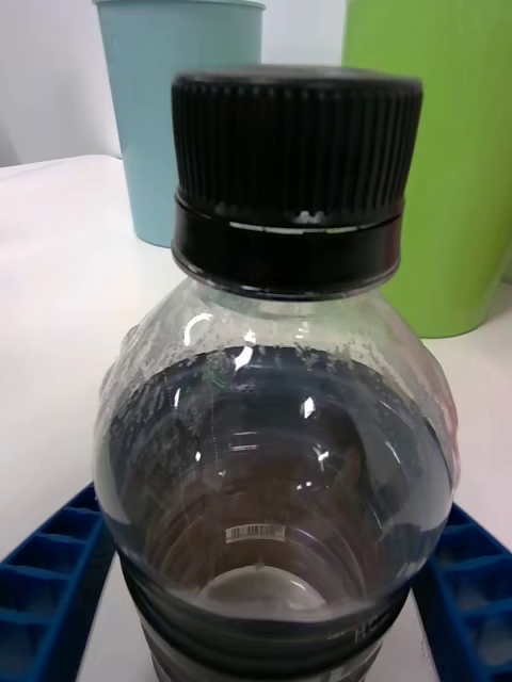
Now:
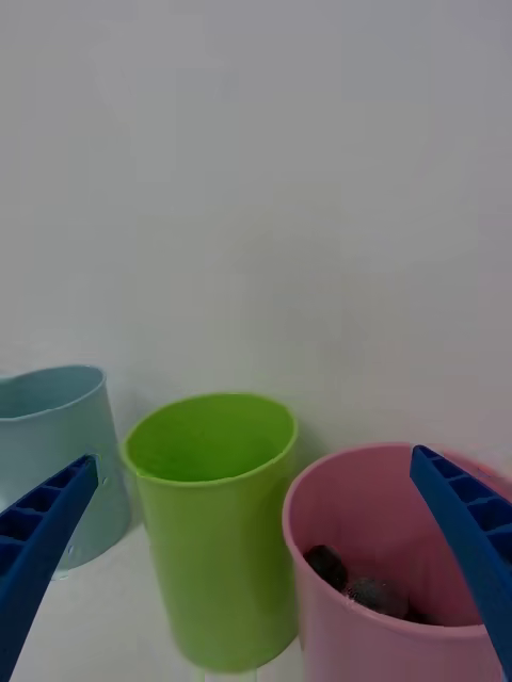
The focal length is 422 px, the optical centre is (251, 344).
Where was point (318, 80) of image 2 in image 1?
out of view
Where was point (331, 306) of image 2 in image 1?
out of view
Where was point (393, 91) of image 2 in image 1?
out of view
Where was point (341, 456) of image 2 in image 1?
out of view
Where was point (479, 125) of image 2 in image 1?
out of view
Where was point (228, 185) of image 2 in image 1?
out of view
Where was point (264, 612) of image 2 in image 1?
[485, 261]
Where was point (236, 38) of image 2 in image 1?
out of view
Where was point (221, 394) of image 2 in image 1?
out of view
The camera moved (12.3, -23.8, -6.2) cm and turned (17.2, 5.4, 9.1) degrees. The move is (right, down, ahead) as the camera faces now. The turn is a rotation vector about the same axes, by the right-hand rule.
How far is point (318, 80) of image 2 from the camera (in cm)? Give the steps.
Match in image 1: out of view, so can't triangulate
Estimated depth ≈ 34.3 cm
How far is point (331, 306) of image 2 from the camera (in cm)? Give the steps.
Match in image 1: out of view, so can't triangulate
Estimated depth ≈ 39.3 cm
